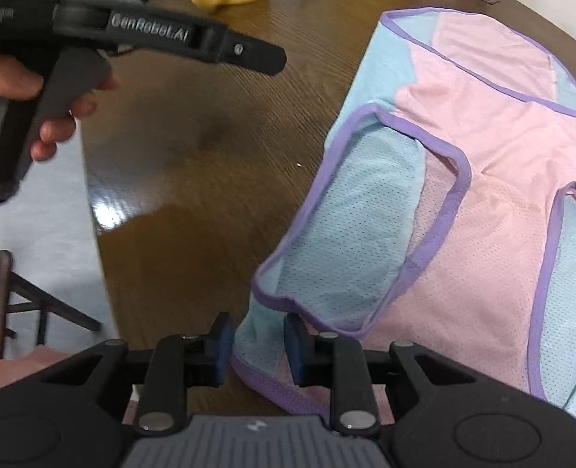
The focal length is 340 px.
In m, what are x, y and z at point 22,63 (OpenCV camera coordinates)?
(-0.134, -0.090, 0.120)

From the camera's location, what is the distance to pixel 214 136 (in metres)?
0.25

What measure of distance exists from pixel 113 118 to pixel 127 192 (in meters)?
0.10

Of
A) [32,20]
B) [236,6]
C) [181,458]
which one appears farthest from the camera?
[236,6]

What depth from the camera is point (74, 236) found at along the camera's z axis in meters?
1.16

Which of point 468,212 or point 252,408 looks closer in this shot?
point 252,408

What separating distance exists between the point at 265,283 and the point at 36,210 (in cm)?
154.0

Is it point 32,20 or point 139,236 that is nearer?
point 32,20

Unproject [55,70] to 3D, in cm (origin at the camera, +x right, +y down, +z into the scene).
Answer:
(-12.4, -9.1, 13.9)

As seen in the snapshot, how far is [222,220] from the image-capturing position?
0.21 metres

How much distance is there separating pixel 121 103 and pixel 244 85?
12.4 cm

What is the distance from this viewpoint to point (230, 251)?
20.0 cm

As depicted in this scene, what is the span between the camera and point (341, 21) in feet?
1.15

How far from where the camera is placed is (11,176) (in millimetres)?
153

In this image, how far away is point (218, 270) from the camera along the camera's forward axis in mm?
194

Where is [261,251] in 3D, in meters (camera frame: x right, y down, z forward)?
(-0.015, 0.010, 0.200)

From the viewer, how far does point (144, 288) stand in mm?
190

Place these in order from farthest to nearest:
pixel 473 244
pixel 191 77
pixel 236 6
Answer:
pixel 236 6 → pixel 191 77 → pixel 473 244

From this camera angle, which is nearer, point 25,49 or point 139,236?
point 25,49

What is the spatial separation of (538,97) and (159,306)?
40.5 cm

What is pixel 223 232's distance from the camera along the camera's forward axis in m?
0.21

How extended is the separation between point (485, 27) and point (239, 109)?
0.38 metres

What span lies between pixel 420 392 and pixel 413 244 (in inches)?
5.60
